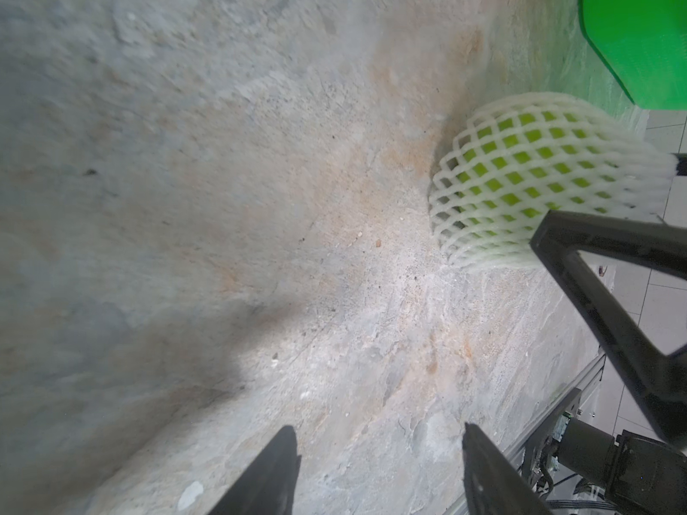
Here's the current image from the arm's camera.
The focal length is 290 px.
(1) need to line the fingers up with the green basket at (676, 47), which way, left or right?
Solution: right
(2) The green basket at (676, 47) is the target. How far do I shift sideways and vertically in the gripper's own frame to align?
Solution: right: 227 millimeters; up: 132 millimeters
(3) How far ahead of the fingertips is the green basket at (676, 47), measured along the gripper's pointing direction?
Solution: 209 millimeters
